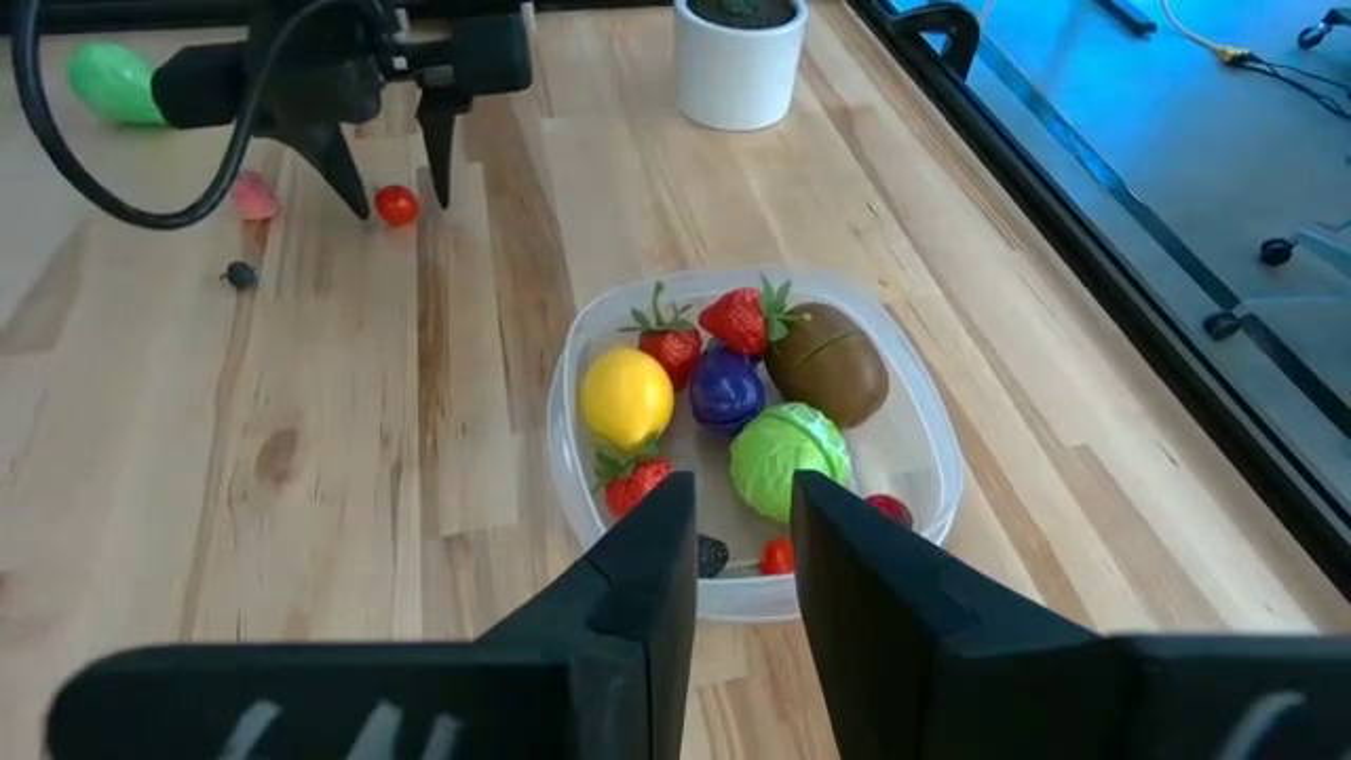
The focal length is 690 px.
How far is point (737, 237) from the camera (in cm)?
44.7
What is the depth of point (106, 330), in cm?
36.2
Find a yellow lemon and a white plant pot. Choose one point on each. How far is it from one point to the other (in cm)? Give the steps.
Yellow lemon: pixel (625, 383), depth: about 31.1 cm
White plant pot: pixel (733, 62), depth: about 48.2 cm
Difference in the image plane: about 23.5 cm
Depth difference = 48.2 - 31.1 = 17.1 cm
Total distance = sqrt(difference in the image plane^2 + depth difference^2) = sqrt(23.5^2 + 17.1^2) = 29.1 cm
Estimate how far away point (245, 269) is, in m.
0.385
